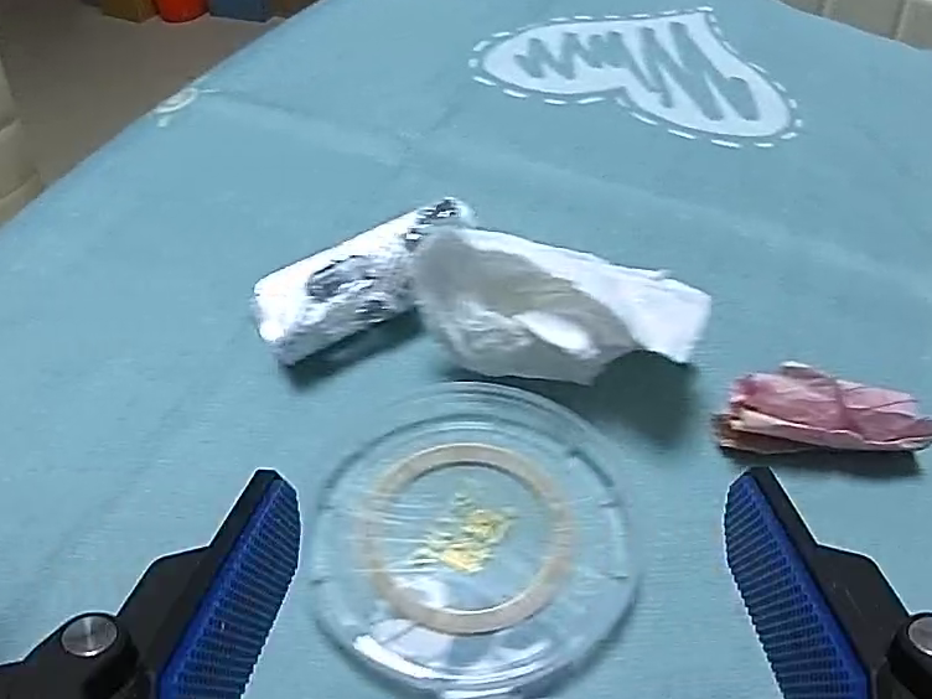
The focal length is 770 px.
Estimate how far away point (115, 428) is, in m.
0.213
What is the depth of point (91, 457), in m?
0.204
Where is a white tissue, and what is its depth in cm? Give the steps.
Pixel: (516, 306)
Edges: (414, 283), (690, 353)
Size in the image = sqrt((690 - 414)^2 + (353 - 283)^2) = 285 px
Actual size ≈ 7.8 cm
Distance = focal length * actual size / size in the image = 770 * 7.8 / 285 = 21.1 cm
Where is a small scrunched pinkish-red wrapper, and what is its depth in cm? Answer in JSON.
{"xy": [798, 407], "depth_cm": 20.7}
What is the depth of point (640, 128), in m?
0.341
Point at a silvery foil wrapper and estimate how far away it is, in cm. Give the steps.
Pixel: (343, 290)
Edges: (350, 239), (387, 320)
Size in the image = sqrt((387 - 350)^2 + (320 - 239)^2) = 89 px
Actual size ≈ 2.8 cm
Distance = focal length * actual size / size in the image = 770 * 2.8 / 89 = 24.2 cm
